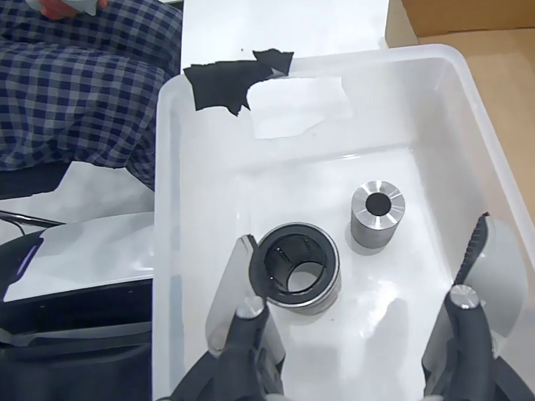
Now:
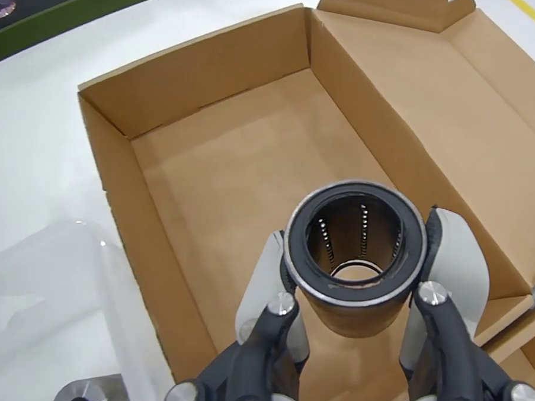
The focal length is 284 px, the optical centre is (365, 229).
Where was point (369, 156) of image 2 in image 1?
out of view
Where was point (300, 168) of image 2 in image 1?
[528, 101]
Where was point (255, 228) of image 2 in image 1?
hidden
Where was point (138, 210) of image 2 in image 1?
hidden
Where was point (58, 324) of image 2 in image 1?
[319, 153]
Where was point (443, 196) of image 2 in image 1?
out of view
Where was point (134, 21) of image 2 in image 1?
out of view
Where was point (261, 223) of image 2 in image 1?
hidden
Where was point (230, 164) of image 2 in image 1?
hidden
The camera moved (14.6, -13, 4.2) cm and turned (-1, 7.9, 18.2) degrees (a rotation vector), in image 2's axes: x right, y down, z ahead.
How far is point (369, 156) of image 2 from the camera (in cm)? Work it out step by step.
Same point in image 1: out of view, so can't triangulate
Depth ~ 28.4 cm
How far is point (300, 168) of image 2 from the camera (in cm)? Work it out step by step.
Same point in image 1: (528, 101)
Lens distortion: too large to triangulate
Depth ~ 27.4 cm
